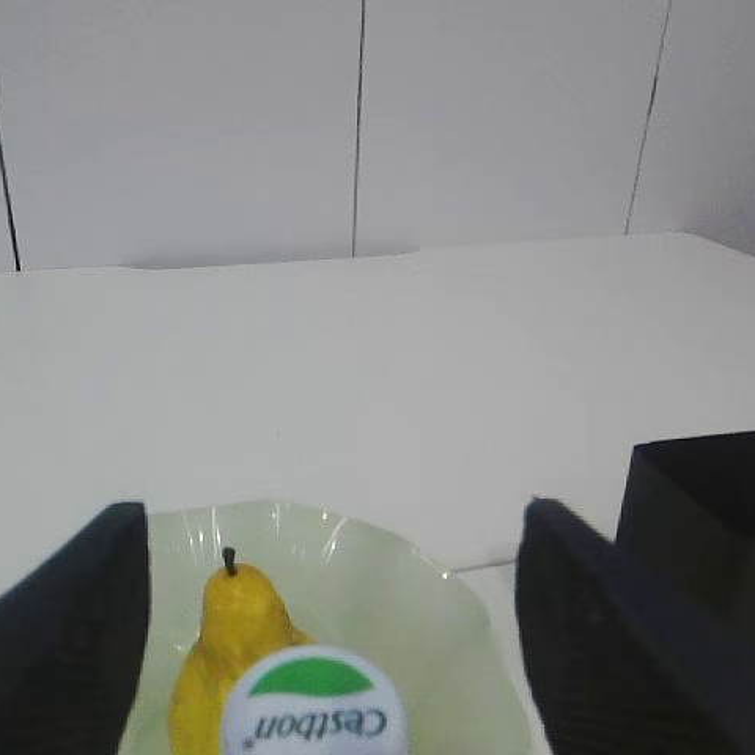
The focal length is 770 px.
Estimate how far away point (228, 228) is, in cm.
93.0
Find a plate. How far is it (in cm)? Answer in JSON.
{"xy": [416, 590], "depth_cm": 35.5}
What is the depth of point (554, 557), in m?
0.103
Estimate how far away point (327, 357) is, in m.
0.693
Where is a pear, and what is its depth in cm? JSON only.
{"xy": [228, 629], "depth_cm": 28.3}
